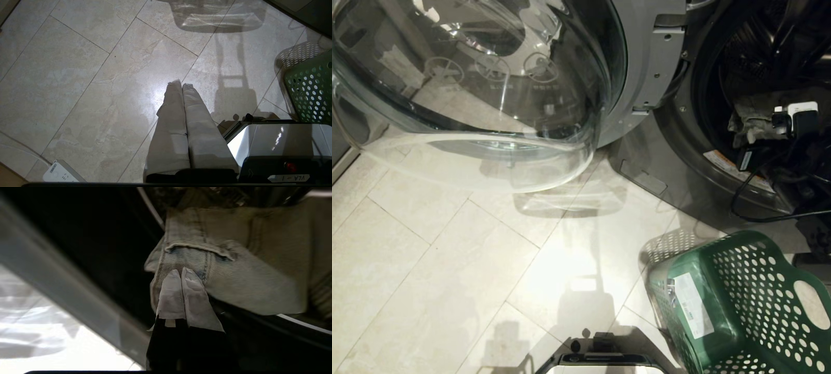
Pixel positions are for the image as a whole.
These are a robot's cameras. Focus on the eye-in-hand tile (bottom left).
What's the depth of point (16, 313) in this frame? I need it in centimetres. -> 48.3
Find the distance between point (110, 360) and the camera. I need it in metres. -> 0.483
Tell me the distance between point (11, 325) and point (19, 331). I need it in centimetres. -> 2.9
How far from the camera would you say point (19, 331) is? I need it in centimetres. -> 46.9
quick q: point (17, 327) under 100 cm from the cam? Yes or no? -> yes
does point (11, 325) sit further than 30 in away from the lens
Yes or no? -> no
